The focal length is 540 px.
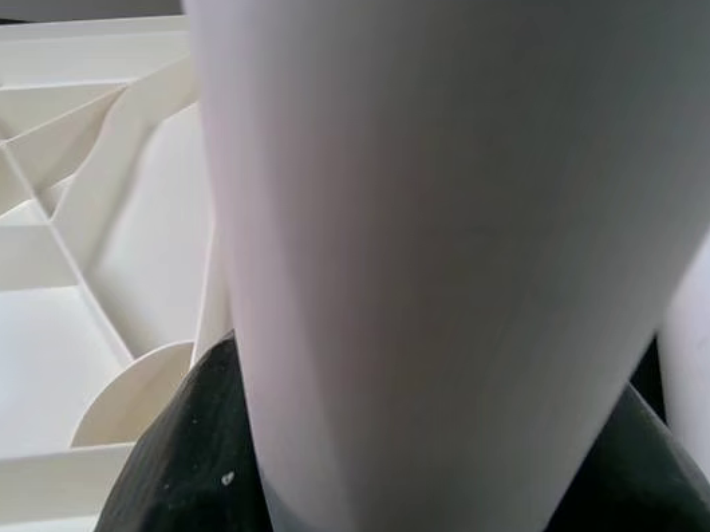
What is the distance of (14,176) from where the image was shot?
0.818 ft

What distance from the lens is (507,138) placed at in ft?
0.135

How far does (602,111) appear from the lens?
4.1 centimetres

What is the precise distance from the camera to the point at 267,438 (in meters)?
0.057

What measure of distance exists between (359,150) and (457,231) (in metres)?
0.010

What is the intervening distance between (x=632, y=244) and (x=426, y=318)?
1.9 centimetres

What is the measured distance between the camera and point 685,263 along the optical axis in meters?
0.054

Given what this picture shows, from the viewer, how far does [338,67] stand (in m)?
0.040

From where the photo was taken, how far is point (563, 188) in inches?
1.70

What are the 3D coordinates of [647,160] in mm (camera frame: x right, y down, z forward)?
(23, -8, 43)

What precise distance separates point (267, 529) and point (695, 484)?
49 millimetres

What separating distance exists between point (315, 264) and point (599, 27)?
0.029 metres

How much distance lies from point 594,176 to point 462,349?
19 mm

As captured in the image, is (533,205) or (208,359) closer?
(533,205)

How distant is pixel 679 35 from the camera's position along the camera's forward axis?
0.039m

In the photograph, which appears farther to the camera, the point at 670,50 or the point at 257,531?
the point at 257,531

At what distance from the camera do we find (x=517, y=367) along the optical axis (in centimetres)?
5.3

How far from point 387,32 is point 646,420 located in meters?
0.054

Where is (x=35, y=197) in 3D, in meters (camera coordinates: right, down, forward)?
(-0.147, -0.031, 0.245)

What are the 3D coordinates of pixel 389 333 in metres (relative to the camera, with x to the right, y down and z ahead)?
(0.003, 0.006, 0.051)

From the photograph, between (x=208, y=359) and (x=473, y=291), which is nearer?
(x=473, y=291)
